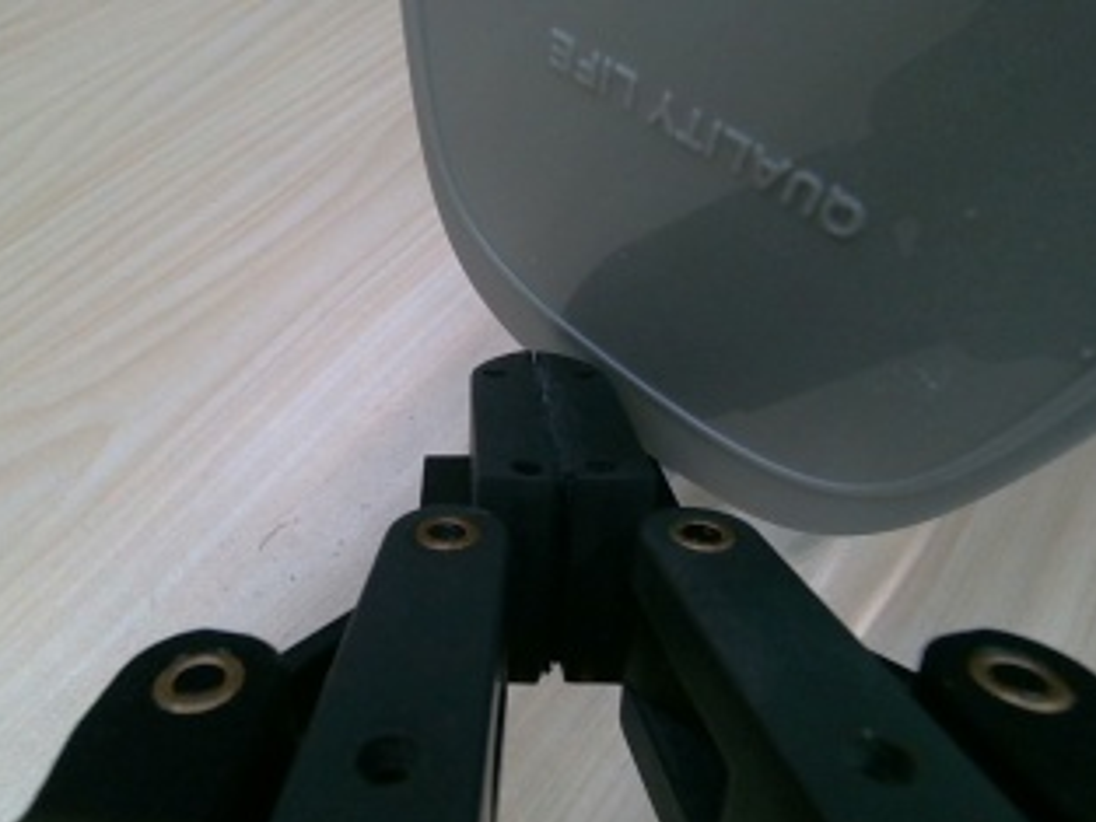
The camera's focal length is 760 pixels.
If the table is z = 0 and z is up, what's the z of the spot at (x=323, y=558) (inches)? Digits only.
0.0
